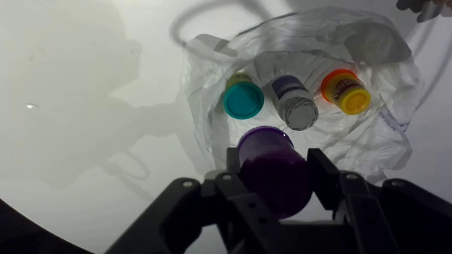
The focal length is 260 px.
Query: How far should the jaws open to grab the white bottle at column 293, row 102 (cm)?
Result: ~4.4 cm
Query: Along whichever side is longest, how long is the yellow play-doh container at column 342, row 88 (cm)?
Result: ~6.8 cm
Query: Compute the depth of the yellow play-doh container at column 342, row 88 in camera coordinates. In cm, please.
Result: ~33.9 cm
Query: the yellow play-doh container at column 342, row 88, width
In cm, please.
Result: ~4.3 cm
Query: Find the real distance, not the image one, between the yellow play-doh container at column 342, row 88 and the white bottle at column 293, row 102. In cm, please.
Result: ~8.6 cm
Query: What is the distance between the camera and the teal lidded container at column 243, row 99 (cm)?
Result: ~32.0 cm
